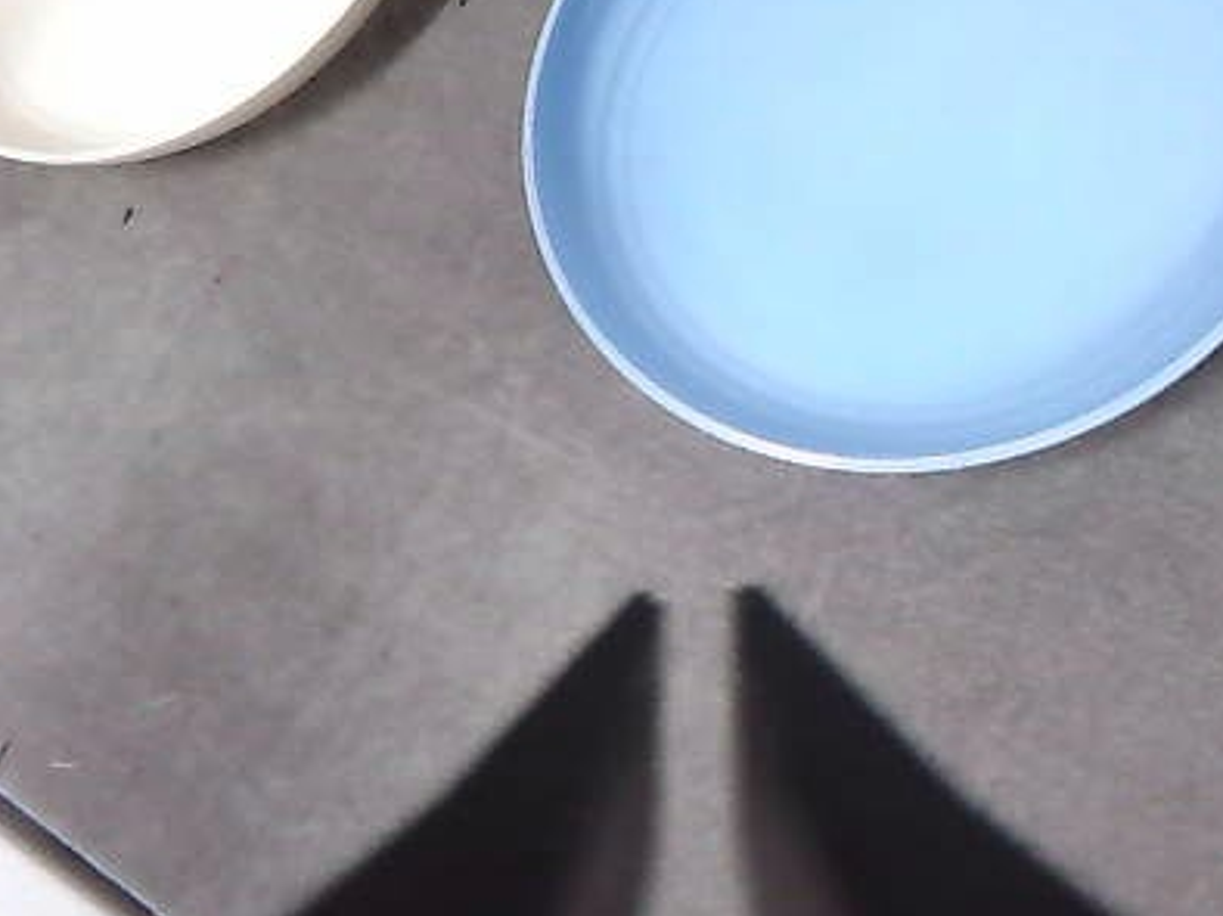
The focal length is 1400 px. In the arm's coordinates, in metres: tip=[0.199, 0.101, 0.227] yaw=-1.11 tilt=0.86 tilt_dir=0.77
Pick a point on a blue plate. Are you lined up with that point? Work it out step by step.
Blue plate: at (945, 104)
Spot straight below the gripper: (1007, 831)
Error right in the image: about 0.001 m
Error up in the image: about 0.173 m
Image right, in the arm's axes = (cos(yaw), sin(yaw)) = (cos(-1.11), sin(-1.11)) = (0.445, -0.896)
Image up, in the arm's axes = (-sin(yaw), cos(yaw)) = (0.896, 0.445)
Move = error right * image right + error up * image up = 0.001 * (0.445, -0.896) + 0.173 * (0.896, 0.445) = (0.155, 0.076) m
New position = tip + move = (0.199, 0.101) + (0.155, 0.076) = (0.354, 0.177) m
Length of the move = sqrt(0.155^2 + 0.076^2) = 0.173 m
Lined up (within 0.02 m)? 0.173 >= 0.02, so no
